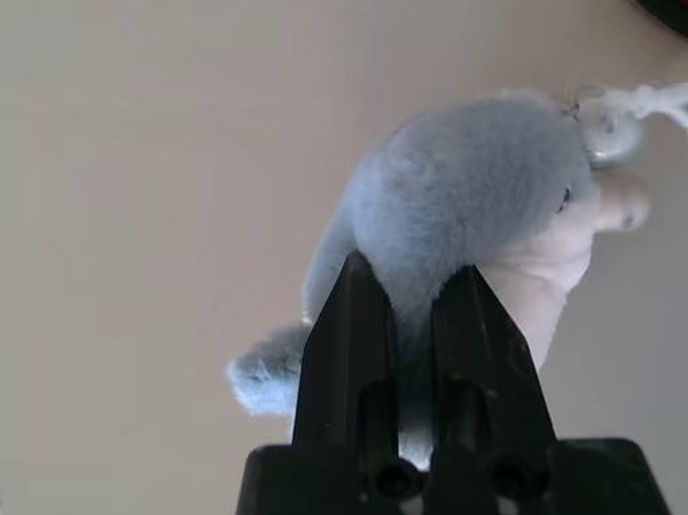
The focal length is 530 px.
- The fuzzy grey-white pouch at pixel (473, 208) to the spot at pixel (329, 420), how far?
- 5.2 cm
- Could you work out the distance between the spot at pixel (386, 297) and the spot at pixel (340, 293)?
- 0.9 cm
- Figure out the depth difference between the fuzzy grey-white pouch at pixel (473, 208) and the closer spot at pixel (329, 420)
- 3.0 cm
